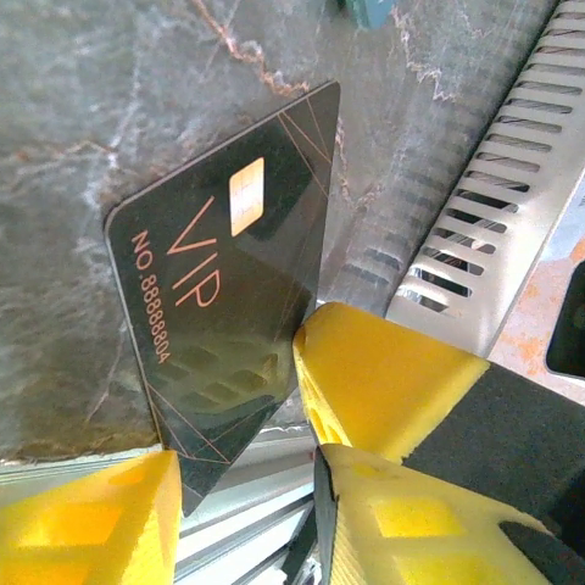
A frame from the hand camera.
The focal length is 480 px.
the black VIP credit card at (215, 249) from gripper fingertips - 1.8 in
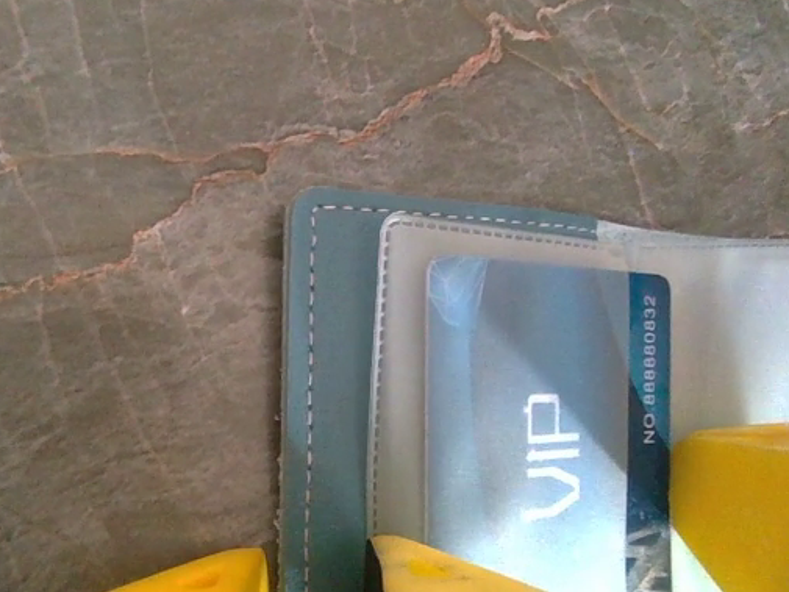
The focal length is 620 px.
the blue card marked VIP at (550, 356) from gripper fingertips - 2.1 in
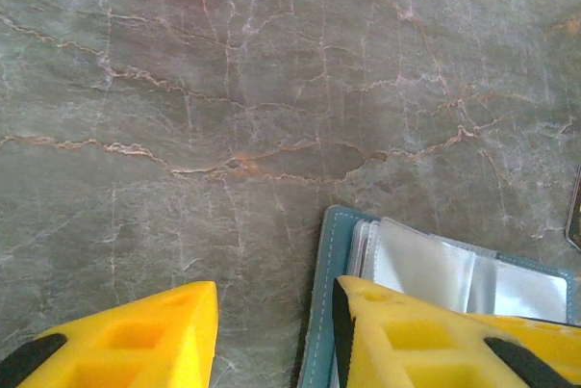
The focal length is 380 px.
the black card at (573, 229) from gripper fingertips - 8.8 in
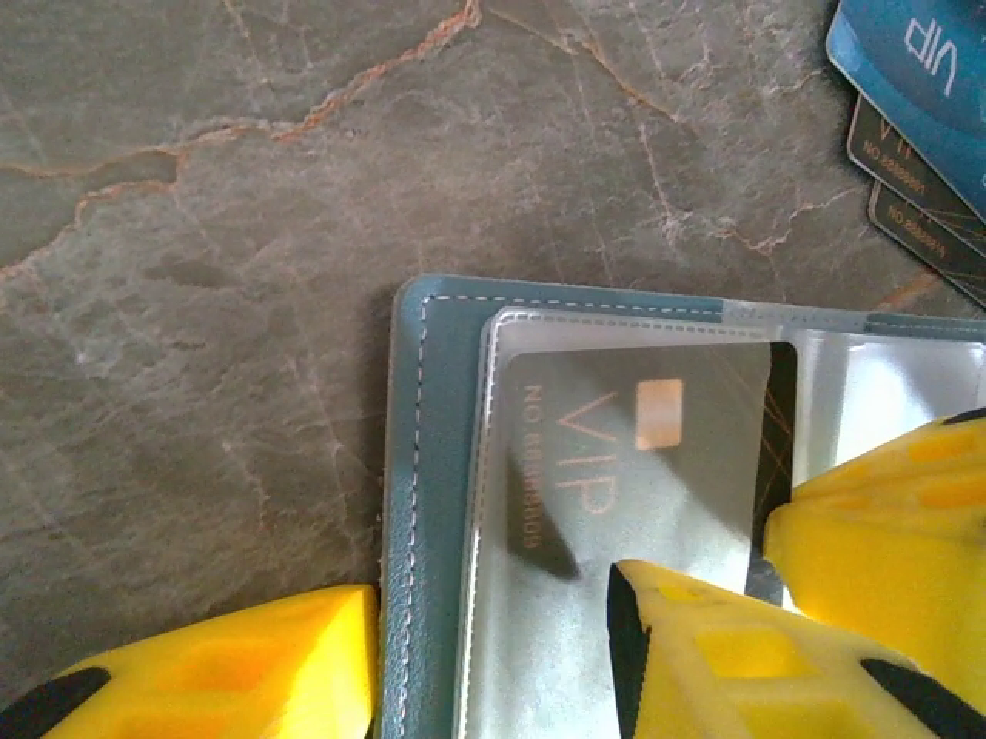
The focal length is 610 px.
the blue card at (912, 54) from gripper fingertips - 6.1 in
